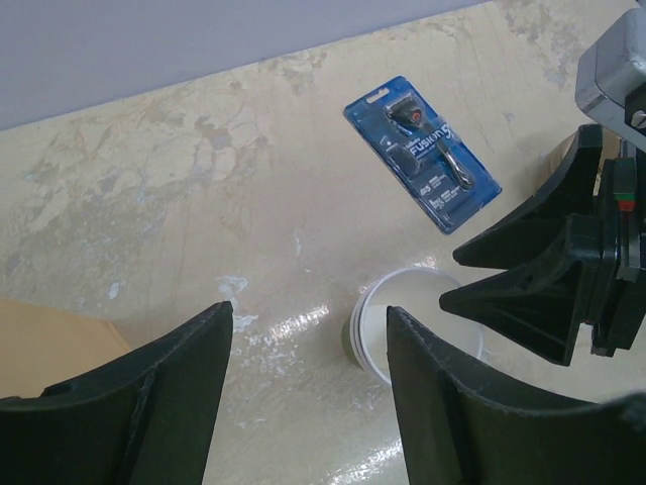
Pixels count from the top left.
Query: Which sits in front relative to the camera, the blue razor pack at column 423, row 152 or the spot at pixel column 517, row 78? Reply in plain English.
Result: It looks like the blue razor pack at column 423, row 152 is nearer.
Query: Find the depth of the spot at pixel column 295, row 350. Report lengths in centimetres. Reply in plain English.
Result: Somewhere near 40 cm.
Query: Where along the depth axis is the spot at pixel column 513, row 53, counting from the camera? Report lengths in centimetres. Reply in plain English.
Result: 55 cm or so.
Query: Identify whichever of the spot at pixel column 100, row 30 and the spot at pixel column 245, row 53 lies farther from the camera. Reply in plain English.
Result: The spot at pixel column 245, row 53 is further.
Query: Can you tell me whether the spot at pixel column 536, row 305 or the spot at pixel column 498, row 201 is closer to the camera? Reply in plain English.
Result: the spot at pixel column 536, row 305
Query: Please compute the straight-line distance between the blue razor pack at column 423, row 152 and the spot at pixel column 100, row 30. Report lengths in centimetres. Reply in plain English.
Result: I'd say 35 cm.
